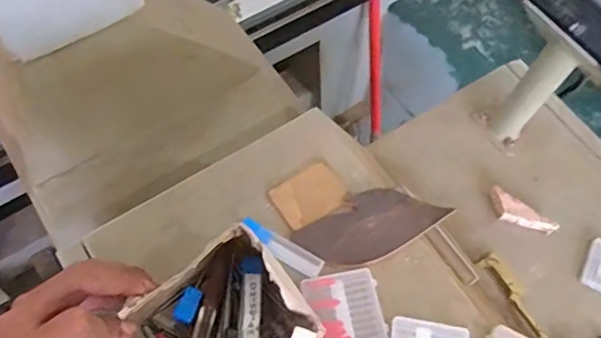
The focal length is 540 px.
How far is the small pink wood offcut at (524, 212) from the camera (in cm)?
56.4
